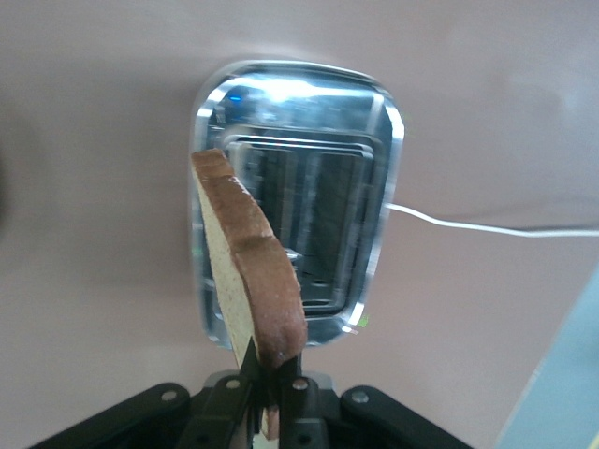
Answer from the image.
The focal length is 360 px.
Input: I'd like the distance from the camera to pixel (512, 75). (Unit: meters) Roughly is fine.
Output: About 0.46 m
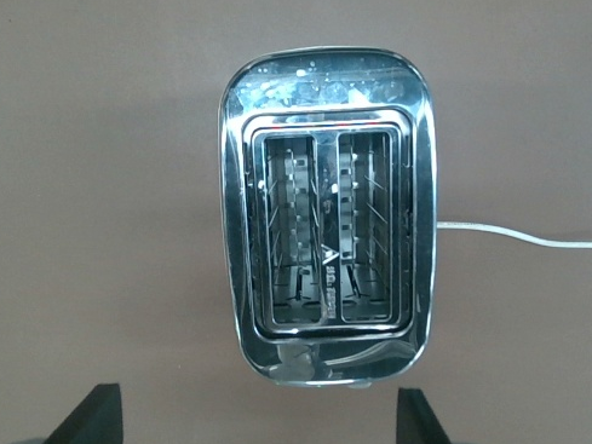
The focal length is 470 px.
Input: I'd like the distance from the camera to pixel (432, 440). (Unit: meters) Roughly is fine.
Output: About 0.12 m
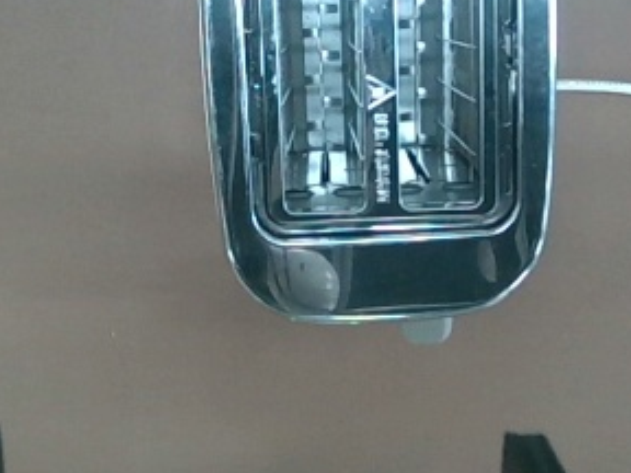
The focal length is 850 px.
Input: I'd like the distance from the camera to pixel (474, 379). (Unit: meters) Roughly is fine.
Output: About 0.60 m
